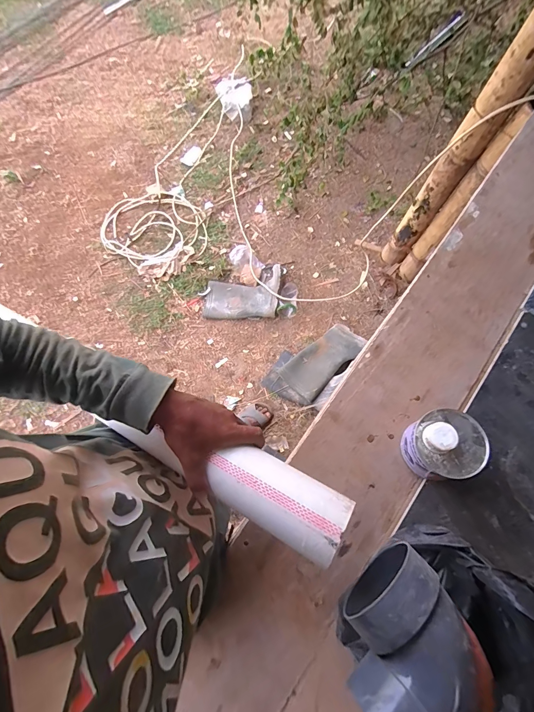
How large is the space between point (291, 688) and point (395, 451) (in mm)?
383

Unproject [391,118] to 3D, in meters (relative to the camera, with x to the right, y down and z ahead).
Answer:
(0.709, -1.349, 1.874)

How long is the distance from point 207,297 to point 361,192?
978 mm

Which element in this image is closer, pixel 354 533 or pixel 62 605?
pixel 62 605

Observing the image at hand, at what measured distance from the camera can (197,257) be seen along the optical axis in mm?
1698

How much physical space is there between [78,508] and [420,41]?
242.4cm

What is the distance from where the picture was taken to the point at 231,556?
532 mm

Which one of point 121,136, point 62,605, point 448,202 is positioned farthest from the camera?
point 121,136

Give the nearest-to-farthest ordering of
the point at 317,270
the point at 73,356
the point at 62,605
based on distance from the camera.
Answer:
1. the point at 62,605
2. the point at 73,356
3. the point at 317,270

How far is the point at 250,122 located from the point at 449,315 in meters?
1.824

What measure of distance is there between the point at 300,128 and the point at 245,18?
0.996 m

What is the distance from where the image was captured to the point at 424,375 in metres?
0.615

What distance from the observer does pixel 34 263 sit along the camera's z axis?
166.2cm

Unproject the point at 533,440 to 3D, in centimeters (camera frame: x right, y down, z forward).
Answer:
(45.7, 14.5, 56.6)

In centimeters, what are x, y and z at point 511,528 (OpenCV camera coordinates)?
(39.0, 27.5, 52.6)

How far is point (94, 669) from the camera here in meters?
0.211

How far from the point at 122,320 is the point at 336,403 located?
1.326m

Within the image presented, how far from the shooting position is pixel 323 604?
514 mm

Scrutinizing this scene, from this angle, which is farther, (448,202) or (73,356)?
(448,202)

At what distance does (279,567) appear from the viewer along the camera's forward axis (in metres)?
0.529

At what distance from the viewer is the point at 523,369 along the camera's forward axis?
0.604 meters

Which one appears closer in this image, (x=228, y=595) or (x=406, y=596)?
(x=406, y=596)

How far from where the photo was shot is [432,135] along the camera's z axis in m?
1.768
